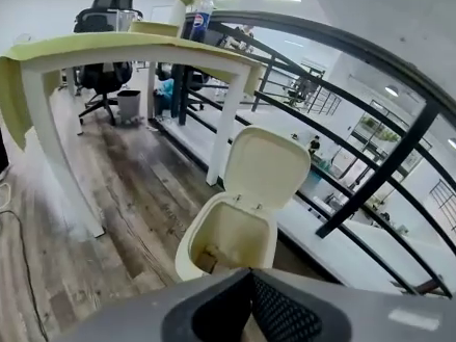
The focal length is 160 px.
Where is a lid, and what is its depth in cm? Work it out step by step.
Position in the image: (267, 168)
Opposite edges: (229, 153), (302, 182)
Span in the image = √((302 - 229)² + (182 - 153)²) = 79 px
Real span ≈ 18.8 cm
Distance from the camera = focal length × real span / span in the image = 160 × 18.8 / 79 = 38.1 cm
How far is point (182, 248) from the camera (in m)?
0.323
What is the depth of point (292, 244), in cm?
85.0
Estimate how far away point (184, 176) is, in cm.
102.3
